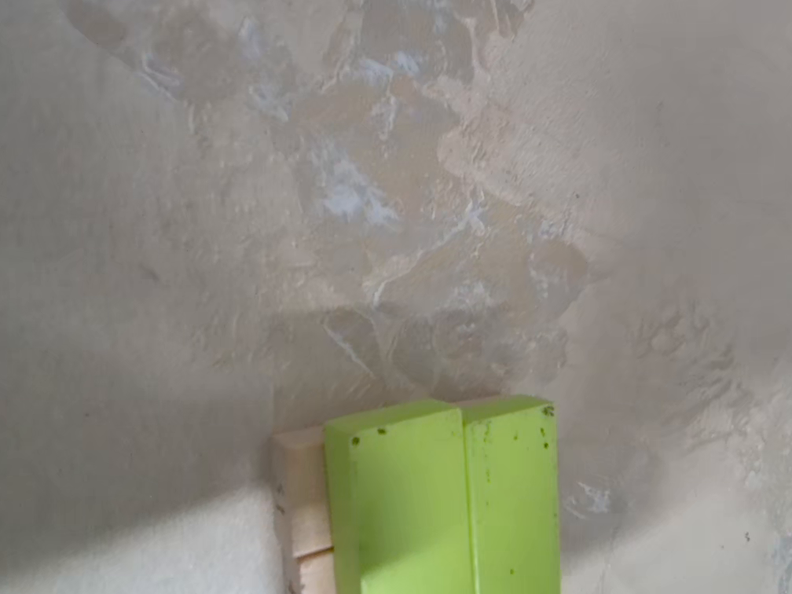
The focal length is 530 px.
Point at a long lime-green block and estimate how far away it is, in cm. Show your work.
Location: (394, 452)
Opposite edges: (334, 556), (469, 545)
Span in pixels = √((469 - 334)² + (556 - 545)²) = 135 px
True span ≈ 3.2 cm
Distance from the camera = focal length · true span / span in pixels = 530 · 3.2 / 135 = 12.6 cm
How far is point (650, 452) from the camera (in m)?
0.214
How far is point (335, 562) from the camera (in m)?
0.126
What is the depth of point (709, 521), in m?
0.240
